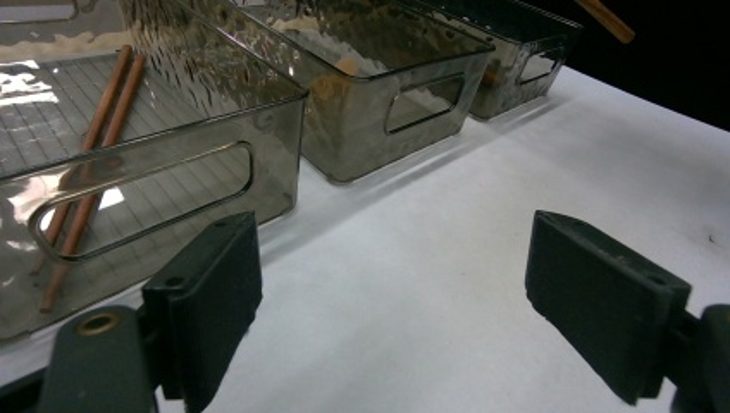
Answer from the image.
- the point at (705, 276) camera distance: 0.248 m.
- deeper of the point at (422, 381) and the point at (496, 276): The point at (496, 276).
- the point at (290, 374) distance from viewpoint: 0.157 m.
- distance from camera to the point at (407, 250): 0.221 m.
